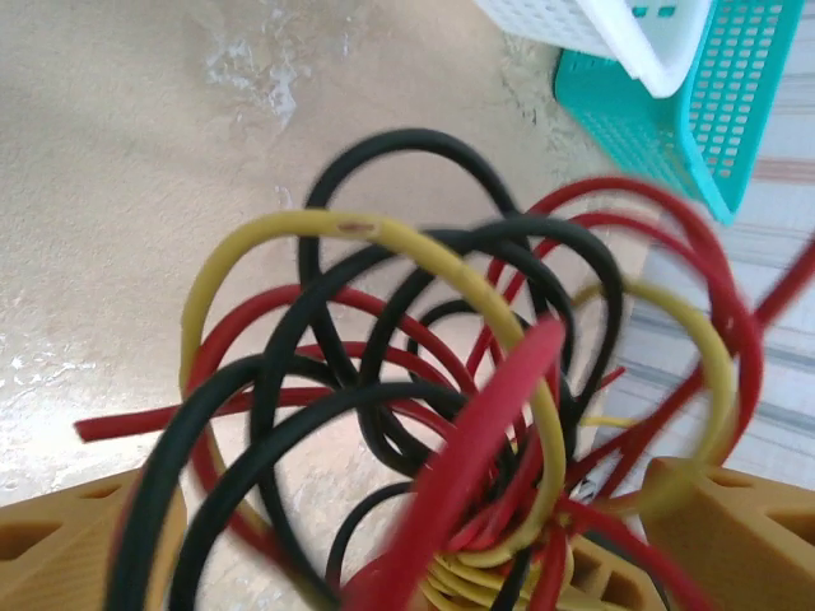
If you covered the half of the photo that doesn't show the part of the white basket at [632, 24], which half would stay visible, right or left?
right
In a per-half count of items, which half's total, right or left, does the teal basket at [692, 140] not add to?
left
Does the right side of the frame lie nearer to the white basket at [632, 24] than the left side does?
yes
